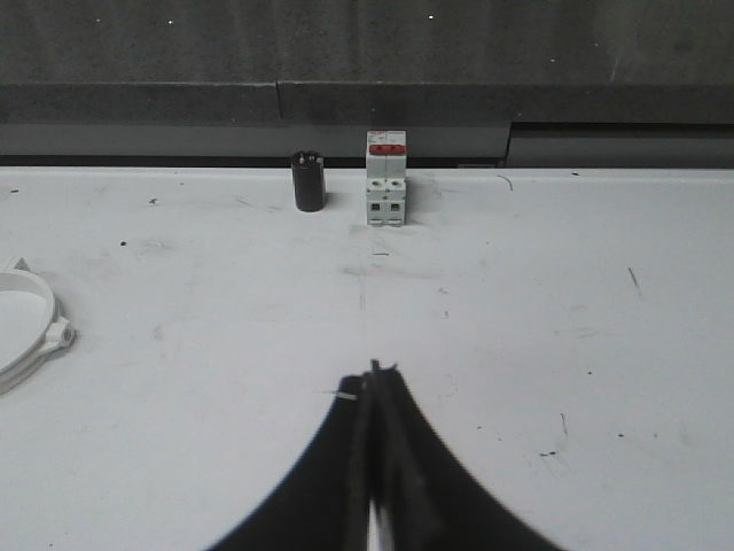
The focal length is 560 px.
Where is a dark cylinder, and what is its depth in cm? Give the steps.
Location: (306, 163)
Edge pixels: (306, 151), (310, 212)
Apparent size = √((310 − 306)² + (212 − 151)²) = 61 px
True size ≈ 5.7 cm
Depth = focal length × true size / apparent size = 560 × 5.7 / 61 = 52.3 cm
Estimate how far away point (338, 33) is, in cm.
60.2
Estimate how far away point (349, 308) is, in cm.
44.7
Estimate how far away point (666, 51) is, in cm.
55.2
